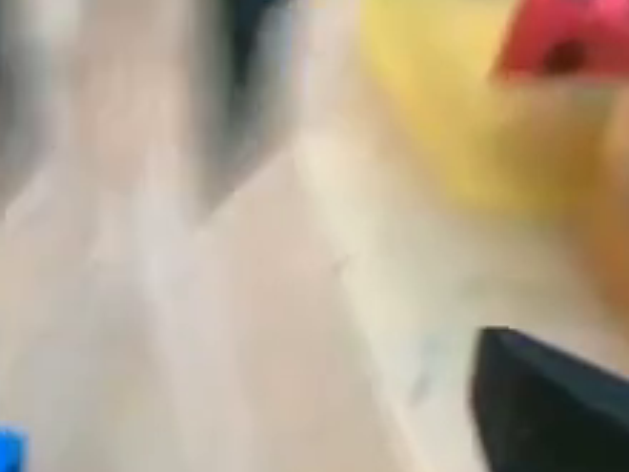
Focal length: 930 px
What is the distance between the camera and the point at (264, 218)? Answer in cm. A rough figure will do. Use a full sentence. The point at (264, 218) is at a depth of 39 cm.
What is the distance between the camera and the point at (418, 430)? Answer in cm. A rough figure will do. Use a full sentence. The point at (418, 430) is at a depth of 32 cm.
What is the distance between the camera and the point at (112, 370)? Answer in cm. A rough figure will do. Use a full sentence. The point at (112, 370) is at a depth of 31 cm.
